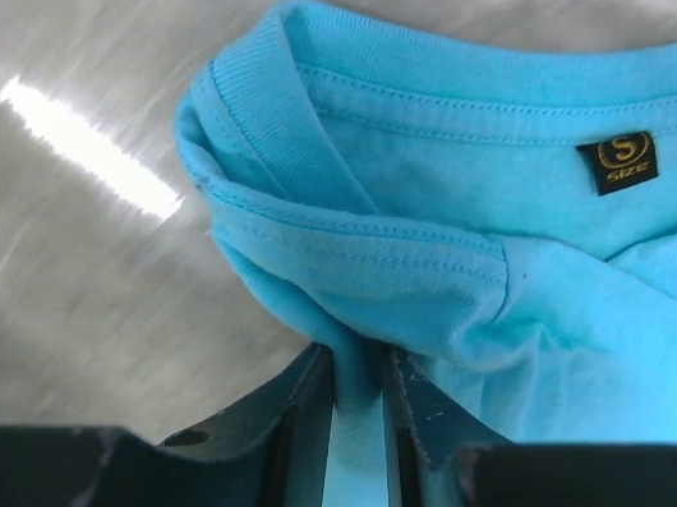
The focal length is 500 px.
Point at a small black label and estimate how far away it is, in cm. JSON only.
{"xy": [625, 161], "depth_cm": 12.9}
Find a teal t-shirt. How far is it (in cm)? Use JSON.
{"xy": [395, 180], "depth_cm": 12.7}
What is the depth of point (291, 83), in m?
0.107
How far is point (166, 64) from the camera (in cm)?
11.0
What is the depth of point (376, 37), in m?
0.111
